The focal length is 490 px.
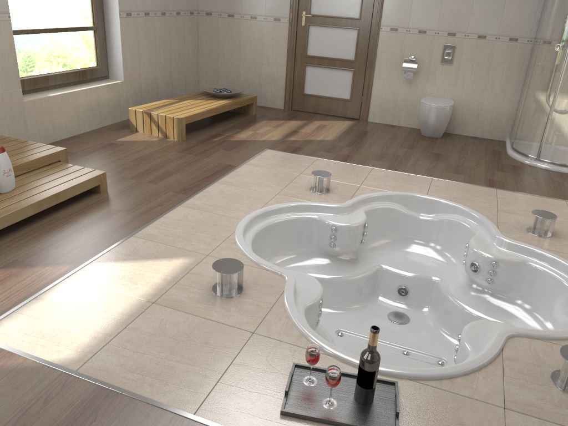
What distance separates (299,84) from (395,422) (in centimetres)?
488

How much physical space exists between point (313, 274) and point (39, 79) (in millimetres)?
2965

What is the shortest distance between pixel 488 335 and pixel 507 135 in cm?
369

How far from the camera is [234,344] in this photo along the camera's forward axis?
201 cm

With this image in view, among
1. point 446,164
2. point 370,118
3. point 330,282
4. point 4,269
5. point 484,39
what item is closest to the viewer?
point 4,269

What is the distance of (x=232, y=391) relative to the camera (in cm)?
177

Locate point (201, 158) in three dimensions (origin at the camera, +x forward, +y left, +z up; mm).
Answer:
(4175, 699, 459)

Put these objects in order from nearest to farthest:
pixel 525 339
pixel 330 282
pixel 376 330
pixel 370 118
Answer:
pixel 376 330, pixel 525 339, pixel 330 282, pixel 370 118

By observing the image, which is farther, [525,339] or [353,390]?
[525,339]

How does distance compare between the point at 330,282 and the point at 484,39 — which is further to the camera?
the point at 484,39

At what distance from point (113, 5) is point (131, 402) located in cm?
424

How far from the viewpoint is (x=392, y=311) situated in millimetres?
3405

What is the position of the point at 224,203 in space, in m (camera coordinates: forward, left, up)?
(3.34, 0.40, 0.07)

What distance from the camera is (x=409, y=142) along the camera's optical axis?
200 inches

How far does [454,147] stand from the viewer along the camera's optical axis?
5.01 metres

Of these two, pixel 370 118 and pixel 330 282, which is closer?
pixel 330 282

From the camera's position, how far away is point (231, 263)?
2347 mm

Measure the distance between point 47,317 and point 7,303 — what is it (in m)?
0.23

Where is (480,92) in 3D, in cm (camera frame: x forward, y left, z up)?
(528, -210, 129)

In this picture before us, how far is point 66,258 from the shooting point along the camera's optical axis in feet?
8.39

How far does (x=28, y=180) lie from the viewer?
3.13 meters

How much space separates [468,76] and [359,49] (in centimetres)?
123

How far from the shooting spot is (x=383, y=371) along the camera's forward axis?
6.23 feet
